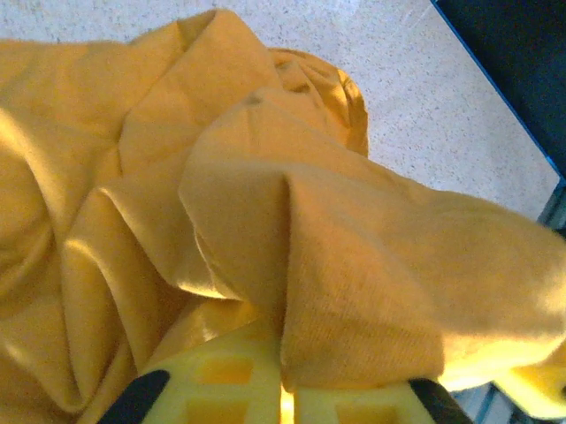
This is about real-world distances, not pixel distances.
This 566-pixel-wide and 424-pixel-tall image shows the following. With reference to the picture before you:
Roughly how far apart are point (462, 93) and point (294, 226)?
491mm

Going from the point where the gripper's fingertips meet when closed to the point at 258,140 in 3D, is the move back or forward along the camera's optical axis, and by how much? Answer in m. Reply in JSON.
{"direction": "forward", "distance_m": 0.035}

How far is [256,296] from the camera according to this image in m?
0.089

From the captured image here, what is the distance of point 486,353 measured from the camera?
7.8cm

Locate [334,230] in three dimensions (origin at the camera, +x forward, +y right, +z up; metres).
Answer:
(0.074, 0.011, -0.004)

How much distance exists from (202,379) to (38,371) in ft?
0.376

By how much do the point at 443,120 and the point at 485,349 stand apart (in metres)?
0.397

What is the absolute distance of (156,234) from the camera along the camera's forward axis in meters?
0.139

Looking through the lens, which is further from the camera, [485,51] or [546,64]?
[485,51]

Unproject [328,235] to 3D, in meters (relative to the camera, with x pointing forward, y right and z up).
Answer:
(0.072, 0.010, -0.005)

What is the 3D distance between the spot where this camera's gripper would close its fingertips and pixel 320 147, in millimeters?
73

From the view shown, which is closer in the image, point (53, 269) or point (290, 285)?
point (290, 285)

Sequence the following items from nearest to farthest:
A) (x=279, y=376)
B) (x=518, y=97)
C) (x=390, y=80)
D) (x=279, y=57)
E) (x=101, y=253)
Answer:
(x=279, y=376), (x=101, y=253), (x=279, y=57), (x=390, y=80), (x=518, y=97)

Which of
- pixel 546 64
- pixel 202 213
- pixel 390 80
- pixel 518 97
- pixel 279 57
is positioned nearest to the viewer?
pixel 202 213

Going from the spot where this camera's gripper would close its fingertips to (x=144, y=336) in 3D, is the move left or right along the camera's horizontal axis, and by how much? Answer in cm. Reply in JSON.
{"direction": "left", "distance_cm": 6.1}

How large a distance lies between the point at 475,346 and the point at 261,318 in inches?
1.94

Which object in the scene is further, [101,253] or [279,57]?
[279,57]

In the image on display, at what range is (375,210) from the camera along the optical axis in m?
0.092

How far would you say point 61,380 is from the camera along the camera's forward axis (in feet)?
0.462

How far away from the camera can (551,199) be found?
0.480 meters

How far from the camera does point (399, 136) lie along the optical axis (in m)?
0.362

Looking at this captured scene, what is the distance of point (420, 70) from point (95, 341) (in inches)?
17.81

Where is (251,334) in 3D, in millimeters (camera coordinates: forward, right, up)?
(80, -7, -28)

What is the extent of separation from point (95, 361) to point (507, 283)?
0.154 metres

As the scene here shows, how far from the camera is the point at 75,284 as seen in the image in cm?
14.4

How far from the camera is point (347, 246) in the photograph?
7.2 centimetres

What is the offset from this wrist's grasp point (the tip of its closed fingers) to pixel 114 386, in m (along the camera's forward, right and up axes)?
(0.049, -0.071, -0.039)
